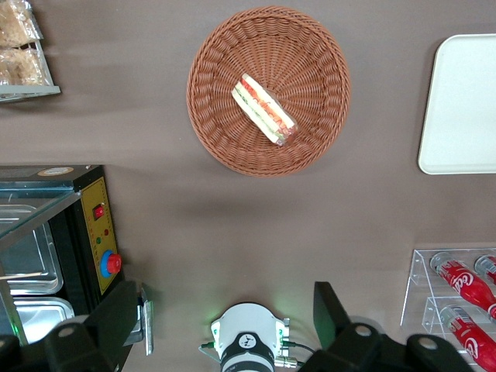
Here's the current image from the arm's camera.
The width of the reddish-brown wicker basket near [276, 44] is 28.7cm.
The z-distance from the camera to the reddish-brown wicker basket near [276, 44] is 54.7cm.
